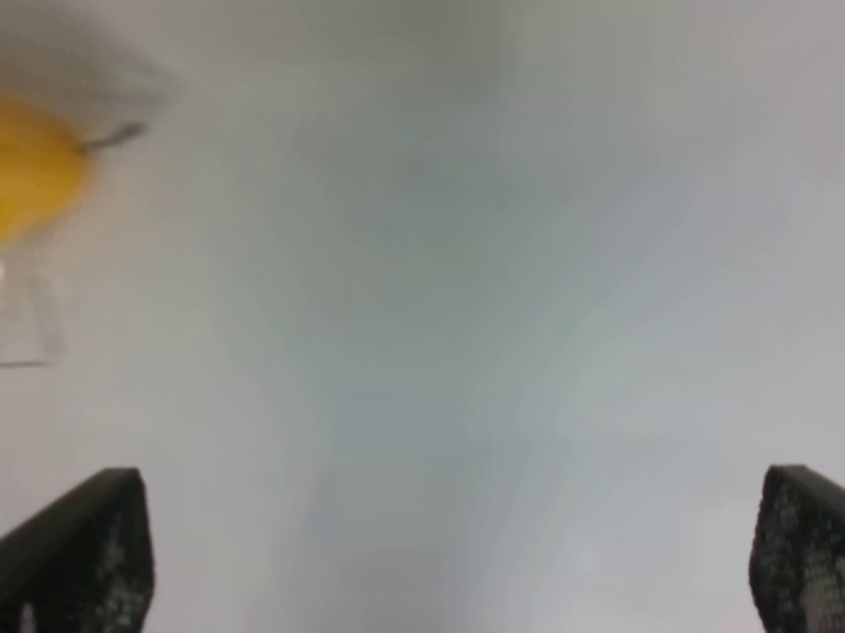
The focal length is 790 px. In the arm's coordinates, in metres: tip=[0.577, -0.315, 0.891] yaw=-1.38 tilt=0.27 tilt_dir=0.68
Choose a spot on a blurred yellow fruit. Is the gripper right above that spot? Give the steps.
Blurred yellow fruit: pixel (36, 178)
Where the gripper would land: (492, 336)
Error right in the image ~ -0.152 m
Error up in the image ~ 0.055 m
Image right, in the arm's axes = (cos(yaw), sin(yaw)) = (cos(-1.38), sin(-1.38)) = (0.190, -0.982)
Image up, in the arm's axes = (-sin(yaw), cos(yaw)) = (0.982, 0.190)
Move = error right * image right + error up * image up = -0.152 * (0.190, -0.982) + 0.055 * (0.982, 0.190) = (0.025, 0.160) m
New position = tip + move = (0.577, -0.315) + (0.025, 0.160) = (0.602, -0.155) m
Distance to move = sqrt(0.025**2 + 0.160**2) = 0.162 m
Lined up (within 0.02 m)? 0.162 >= 0.02, so no
